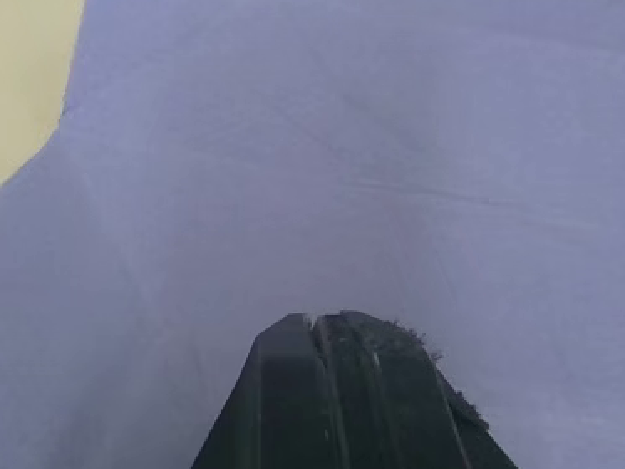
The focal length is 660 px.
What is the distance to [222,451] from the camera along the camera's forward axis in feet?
0.21

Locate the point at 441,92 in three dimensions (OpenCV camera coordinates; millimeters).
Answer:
(23, -25, 121)

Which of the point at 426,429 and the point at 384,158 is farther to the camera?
the point at 384,158

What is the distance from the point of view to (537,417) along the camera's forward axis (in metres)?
0.09

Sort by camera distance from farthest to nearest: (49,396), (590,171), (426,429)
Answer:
(590,171) > (49,396) > (426,429)

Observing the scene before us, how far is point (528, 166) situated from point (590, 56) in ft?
0.09

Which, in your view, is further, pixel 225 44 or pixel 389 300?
pixel 225 44

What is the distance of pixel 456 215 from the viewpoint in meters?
0.11

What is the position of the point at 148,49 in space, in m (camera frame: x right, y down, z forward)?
(-0.031, -0.034, 0.124)

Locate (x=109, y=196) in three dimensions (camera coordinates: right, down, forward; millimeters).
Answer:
(-33, -6, 106)

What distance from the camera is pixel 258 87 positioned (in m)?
0.12

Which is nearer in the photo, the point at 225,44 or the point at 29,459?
the point at 29,459

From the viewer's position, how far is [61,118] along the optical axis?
120 millimetres

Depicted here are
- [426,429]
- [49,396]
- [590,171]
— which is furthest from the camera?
[590,171]

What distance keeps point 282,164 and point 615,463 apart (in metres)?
0.07

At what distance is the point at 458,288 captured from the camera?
3.96 inches

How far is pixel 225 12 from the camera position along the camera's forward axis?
0.422 ft

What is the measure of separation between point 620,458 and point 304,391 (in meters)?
0.05

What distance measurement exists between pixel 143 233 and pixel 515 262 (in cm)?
5.8

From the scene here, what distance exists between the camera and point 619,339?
0.323ft

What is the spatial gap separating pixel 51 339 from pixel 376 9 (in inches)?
3.44

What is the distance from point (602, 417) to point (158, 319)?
0.06 metres

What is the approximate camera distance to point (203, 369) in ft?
0.30
